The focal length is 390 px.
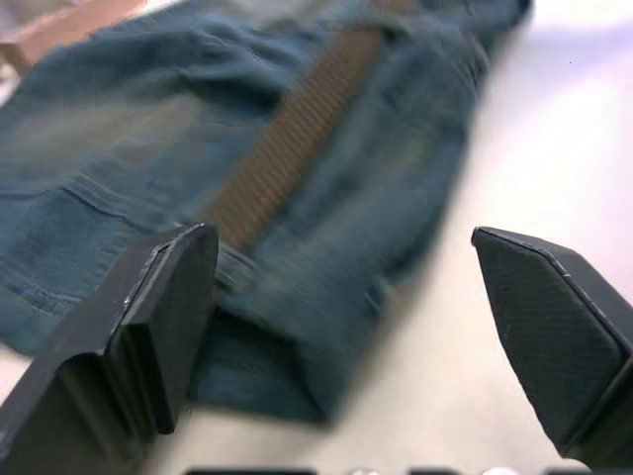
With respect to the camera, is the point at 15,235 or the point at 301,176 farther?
the point at 15,235

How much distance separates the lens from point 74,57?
35.0 cm

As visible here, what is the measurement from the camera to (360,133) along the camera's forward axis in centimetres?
19.1

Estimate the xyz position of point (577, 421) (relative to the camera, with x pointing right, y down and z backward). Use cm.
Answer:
(4.5, 3.1, -6.4)

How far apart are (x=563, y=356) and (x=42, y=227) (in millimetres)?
261

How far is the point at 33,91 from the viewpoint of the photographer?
0.35 metres

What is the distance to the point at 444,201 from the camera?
0.17 meters

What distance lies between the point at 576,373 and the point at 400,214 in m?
0.09

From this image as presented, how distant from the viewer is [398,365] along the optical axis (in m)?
0.13

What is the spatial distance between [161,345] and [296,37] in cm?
27.2

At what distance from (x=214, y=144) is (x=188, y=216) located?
58mm

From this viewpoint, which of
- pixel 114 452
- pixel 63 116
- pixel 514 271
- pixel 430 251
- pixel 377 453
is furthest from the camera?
pixel 63 116

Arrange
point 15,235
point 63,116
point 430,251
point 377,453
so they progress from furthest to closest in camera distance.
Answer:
1. point 63,116
2. point 15,235
3. point 430,251
4. point 377,453

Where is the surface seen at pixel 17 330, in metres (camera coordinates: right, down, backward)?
(-0.141, 0.045, -0.184)

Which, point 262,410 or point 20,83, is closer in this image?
point 262,410

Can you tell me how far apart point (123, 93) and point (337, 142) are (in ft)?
0.69

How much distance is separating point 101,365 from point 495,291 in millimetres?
82

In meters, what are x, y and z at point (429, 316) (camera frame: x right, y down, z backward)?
(0.041, 0.028, -0.135)

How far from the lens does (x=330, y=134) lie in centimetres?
19.2

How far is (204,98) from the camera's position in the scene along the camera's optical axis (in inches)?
10.55

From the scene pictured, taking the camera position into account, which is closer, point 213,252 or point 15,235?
point 213,252

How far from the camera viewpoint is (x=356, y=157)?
0.590ft

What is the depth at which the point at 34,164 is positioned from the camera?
0.28 metres
